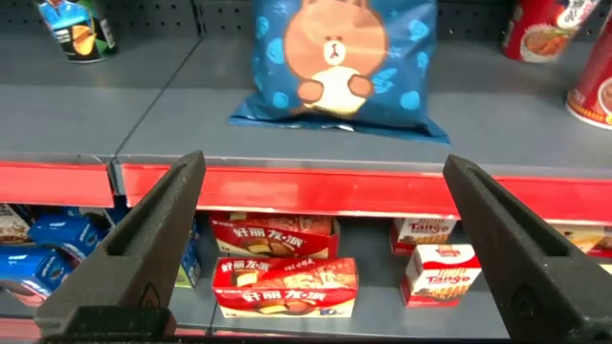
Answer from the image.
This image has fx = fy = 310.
### Would the point at (326, 263) be farther from the viewpoint than the shelf at (286, 186)? True or false?
true

### Please estimate how far the blue bear-print chips bag at (334, 57) lies from the point at (266, 198).
Straight line: 13.6 centimetres.

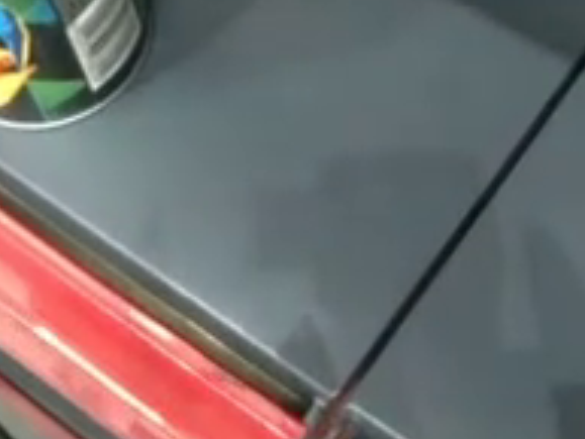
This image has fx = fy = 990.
### Please estimate how far the point at (40, 198) lies from the point at (195, 201).
Straight line: 4.5 centimetres.

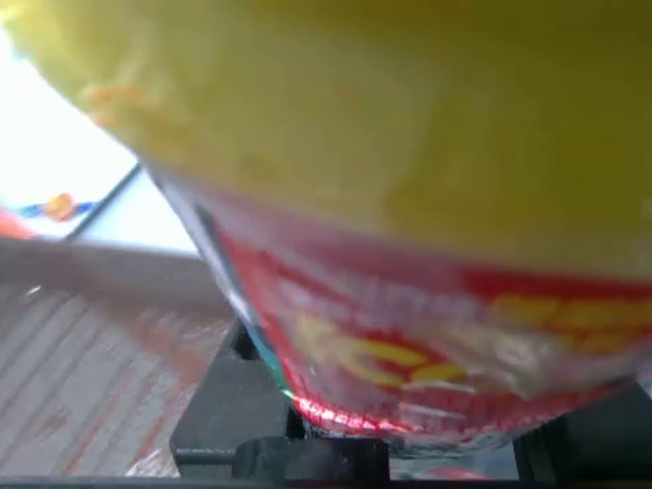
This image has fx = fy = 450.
### Please estimate how far the brown cart basket at (50, 367) lies from the point at (75, 300).
Straight line: 8.4 centimetres.

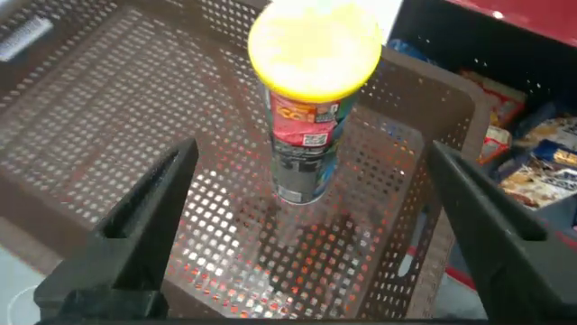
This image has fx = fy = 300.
### Please estimate how far the point at (45, 134) lies from the can at (306, 117).
Straight line: 37.8 centimetres.

